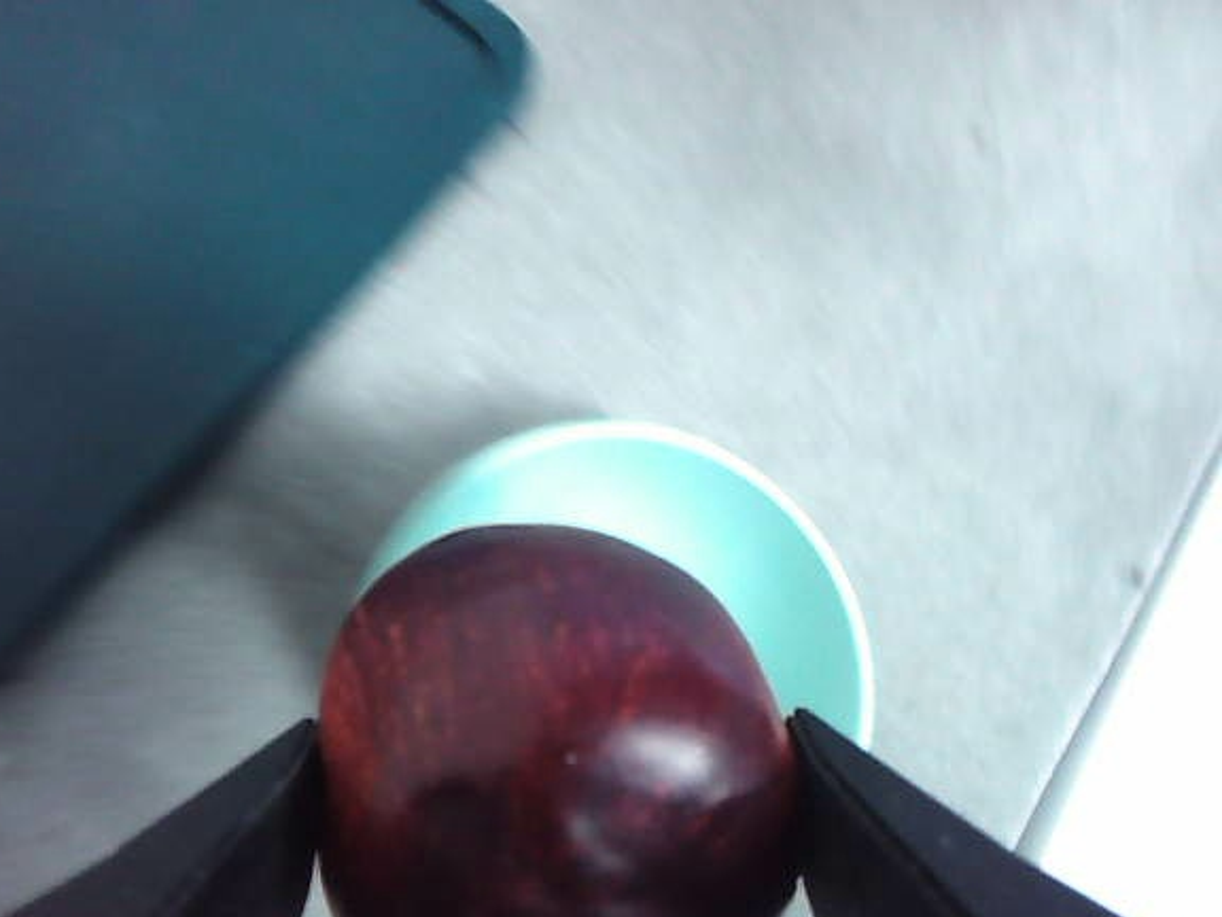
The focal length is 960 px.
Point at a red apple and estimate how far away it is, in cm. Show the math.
Position in the image: (554, 737)
Opposite edges: (327, 772), (794, 772)
Size in the image = 794 - 327 = 467 px
True size ≈ 5.4 cm
Distance = focal length * true size / size in the image = 960 * 5.4 / 467 = 11.1 cm
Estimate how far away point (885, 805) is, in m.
0.095
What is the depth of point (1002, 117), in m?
0.344
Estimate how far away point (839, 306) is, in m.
0.315
